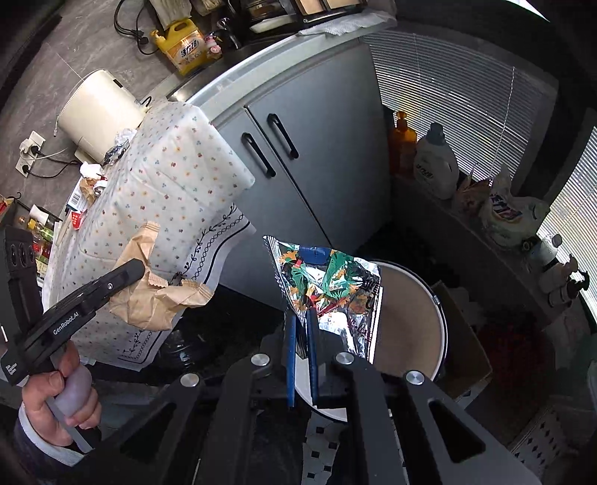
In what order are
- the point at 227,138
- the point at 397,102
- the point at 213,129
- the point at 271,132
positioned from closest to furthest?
the point at 213,129 → the point at 227,138 → the point at 271,132 → the point at 397,102

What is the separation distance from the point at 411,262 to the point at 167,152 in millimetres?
977

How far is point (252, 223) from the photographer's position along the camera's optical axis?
21.07 inches

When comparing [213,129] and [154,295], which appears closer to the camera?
[154,295]

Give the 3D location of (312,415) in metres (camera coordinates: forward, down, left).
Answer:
(0.848, 0.718, -0.063)

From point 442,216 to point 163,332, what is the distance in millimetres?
938

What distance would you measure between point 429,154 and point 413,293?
47.2 cm

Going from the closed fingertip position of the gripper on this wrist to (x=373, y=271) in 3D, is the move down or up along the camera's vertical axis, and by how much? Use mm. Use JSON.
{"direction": "up", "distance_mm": 24}

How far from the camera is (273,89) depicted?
1.084 feet

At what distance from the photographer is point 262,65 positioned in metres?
0.276

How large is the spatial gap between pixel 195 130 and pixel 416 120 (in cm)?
64.3

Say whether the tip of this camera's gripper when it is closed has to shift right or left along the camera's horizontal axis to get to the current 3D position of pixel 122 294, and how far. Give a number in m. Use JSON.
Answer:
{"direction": "left", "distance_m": 0.152}

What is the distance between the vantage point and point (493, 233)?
46.6 cm

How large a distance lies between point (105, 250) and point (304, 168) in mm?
461

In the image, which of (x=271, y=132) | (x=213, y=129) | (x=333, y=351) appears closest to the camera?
(x=333, y=351)

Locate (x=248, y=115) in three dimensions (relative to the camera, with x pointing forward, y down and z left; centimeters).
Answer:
(34.5, -25.0, 8.9)

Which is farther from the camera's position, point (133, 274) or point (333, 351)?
point (133, 274)

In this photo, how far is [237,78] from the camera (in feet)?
0.903

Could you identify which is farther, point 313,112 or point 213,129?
point 313,112

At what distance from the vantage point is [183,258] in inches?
16.28

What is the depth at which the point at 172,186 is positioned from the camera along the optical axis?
32.6 centimetres

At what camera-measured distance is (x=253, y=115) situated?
13.84 inches

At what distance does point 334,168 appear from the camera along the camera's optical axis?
1.853 ft

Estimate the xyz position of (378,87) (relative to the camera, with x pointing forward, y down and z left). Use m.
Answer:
(0.434, -0.423, -0.201)

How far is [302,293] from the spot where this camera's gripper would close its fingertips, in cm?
2.3

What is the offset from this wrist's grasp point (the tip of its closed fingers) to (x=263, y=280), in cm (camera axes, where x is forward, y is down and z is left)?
(60.1, 4.2, 11.3)

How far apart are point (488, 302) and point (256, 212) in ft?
3.063
